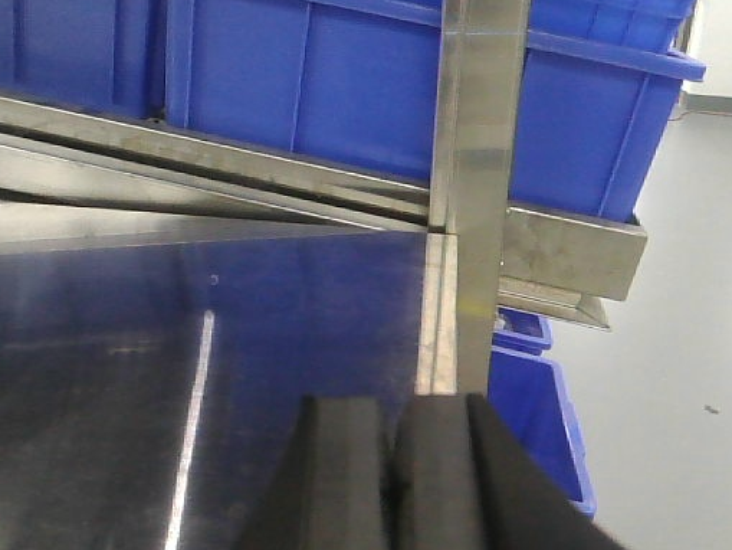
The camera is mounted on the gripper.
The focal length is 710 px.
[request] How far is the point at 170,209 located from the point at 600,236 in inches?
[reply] 14.5 inches
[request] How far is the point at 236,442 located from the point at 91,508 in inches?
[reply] 2.5 inches
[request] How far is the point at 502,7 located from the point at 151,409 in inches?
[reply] 14.1 inches
